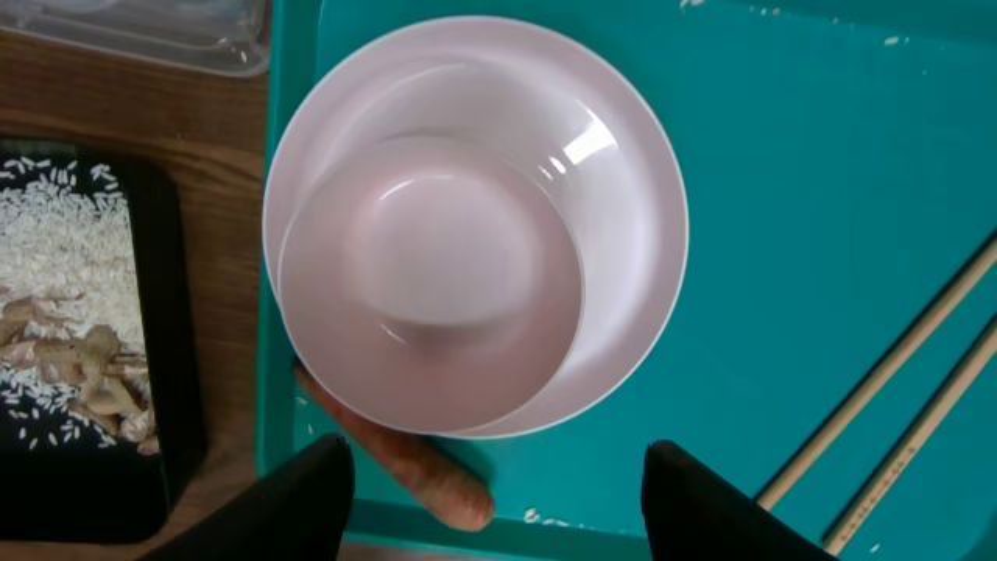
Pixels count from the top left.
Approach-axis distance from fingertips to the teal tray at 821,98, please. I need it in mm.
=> 170 millimetres.
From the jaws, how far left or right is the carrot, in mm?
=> 32 millimetres left.
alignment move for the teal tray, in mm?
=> 146 millimetres right; 47 millimetres up.
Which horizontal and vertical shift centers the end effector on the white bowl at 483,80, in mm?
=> 7 millimetres left; 54 millimetres up.
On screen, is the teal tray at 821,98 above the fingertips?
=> Yes.
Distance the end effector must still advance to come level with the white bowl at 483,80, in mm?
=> 166 millimetres.
